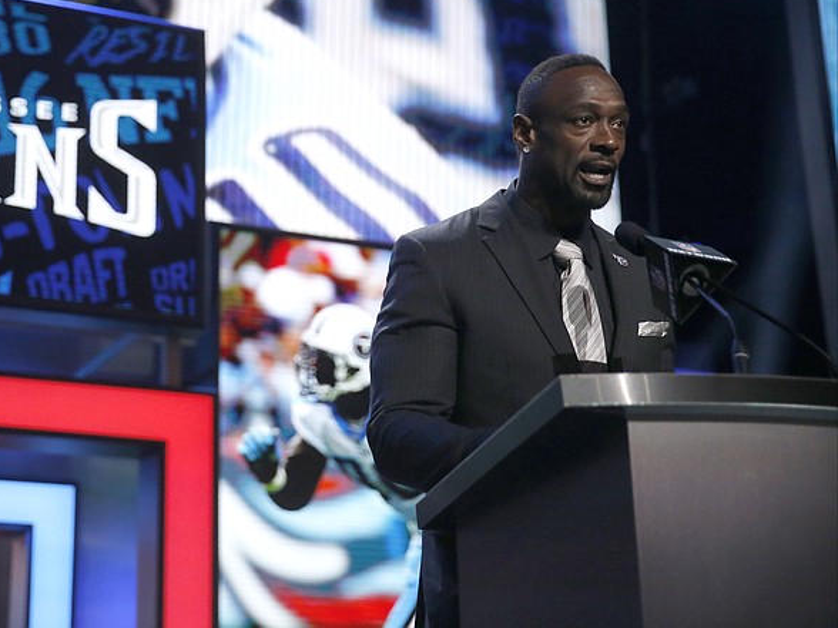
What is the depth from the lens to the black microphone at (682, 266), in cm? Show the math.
Edge pixels: (618, 225), (699, 306)
Actual size parallel to the image plane ≈ 12.0 cm
Apparent size = √((699 - 618)² + (306 - 225)²) = 115 px
Focal length ≈ 2900 px
Depth = focal length · actual size / apparent size = 2900 · 12.0 / 115 = 302.6 cm
